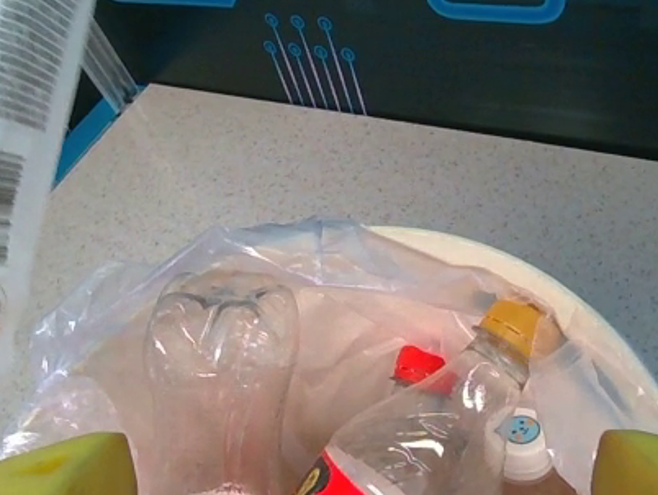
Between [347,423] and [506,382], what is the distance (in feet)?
0.21

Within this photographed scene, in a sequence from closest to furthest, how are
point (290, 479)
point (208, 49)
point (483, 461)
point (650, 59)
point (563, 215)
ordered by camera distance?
point (483, 461) < point (290, 479) < point (650, 59) < point (563, 215) < point (208, 49)

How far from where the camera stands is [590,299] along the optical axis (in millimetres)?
546

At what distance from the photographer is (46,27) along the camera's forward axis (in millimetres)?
160

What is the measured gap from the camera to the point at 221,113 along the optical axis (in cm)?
85.7

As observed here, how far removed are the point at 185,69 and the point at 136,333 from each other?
2.281 feet

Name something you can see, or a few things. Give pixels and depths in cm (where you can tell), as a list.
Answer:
- clear bag (123, 320)
- yellow-capped bottle (514, 320): 24.8 cm
- small white-capped bottle (526, 431): 25.2 cm
- bare clear bottle (221, 369)

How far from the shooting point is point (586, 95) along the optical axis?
59.8cm

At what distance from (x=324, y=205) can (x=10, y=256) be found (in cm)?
54.3

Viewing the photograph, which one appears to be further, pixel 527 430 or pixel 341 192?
pixel 341 192

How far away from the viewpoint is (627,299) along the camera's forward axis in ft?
1.75

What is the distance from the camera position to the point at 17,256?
168 mm

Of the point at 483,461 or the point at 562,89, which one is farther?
the point at 562,89

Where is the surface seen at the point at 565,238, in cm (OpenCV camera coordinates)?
(22.0, -0.9, 58.8)

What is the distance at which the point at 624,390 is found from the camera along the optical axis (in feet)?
0.67

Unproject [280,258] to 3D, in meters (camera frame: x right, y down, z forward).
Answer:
(-0.019, 0.004, 0.263)

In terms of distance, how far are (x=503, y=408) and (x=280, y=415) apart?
9.5 centimetres

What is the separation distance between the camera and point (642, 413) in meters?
0.20
